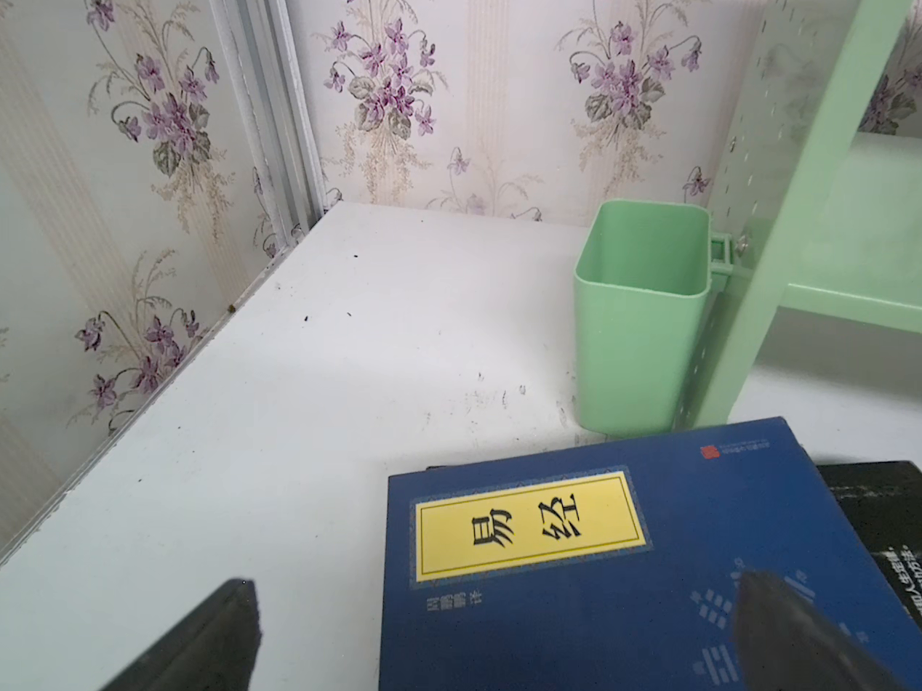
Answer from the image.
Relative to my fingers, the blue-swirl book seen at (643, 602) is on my right.
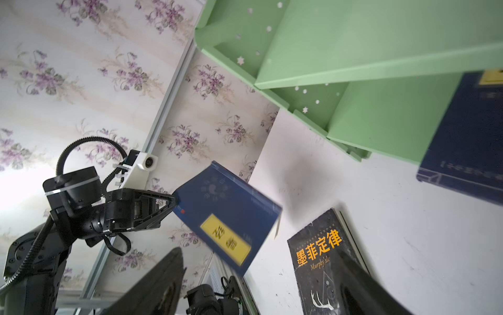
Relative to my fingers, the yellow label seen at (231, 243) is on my left.
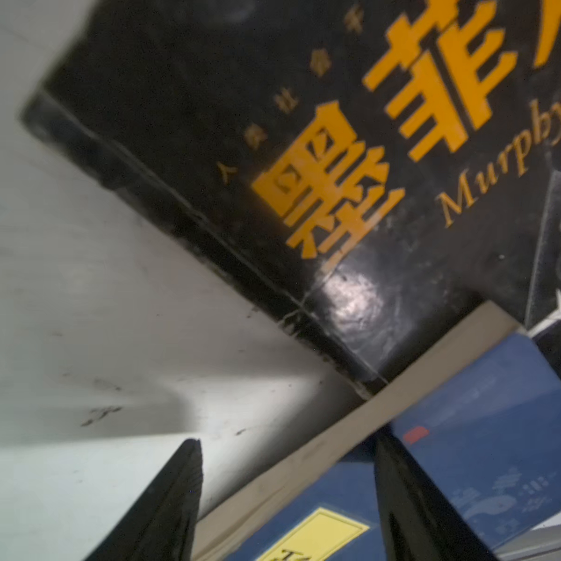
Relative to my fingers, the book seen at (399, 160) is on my right.
